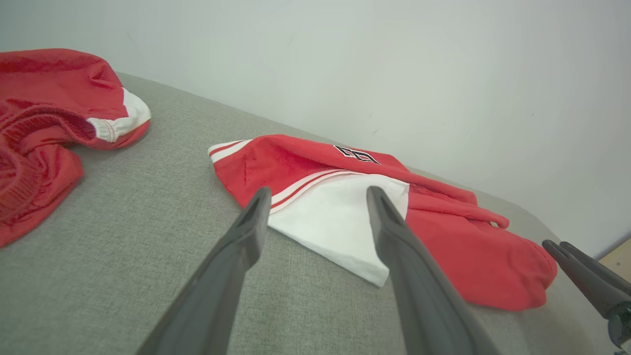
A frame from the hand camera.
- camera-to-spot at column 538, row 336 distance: 25.0 cm
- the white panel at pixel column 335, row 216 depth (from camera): 23.6 cm
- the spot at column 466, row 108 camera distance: 60.9 cm
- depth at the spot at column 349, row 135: 63.5 cm
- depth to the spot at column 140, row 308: 14.8 cm
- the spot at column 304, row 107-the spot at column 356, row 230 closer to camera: The spot at column 356, row 230
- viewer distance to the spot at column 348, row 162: 27.2 cm
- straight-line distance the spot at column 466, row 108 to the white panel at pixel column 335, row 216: 57.3 cm
